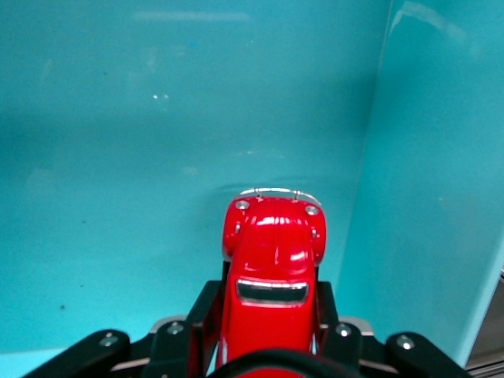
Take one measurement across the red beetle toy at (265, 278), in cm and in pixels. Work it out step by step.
Actual size: about 3.3 cm
Edges: (227, 276), (315, 281)
Apparent size = sqrt((315 - 227)^2 + (281 - 276)^2) = 88 px
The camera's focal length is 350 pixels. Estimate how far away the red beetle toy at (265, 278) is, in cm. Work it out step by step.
Distance = focal length * actual size / apparent size = 350 * 3.3 / 88 = 13.1 cm
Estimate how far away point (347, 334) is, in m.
0.113
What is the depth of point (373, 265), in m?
0.203
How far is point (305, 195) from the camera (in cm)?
19.7
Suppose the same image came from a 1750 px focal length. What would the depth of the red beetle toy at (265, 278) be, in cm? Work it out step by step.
Distance = focal length * actual size / apparent size = 1750 * 3.3 / 88 = 65.6 cm
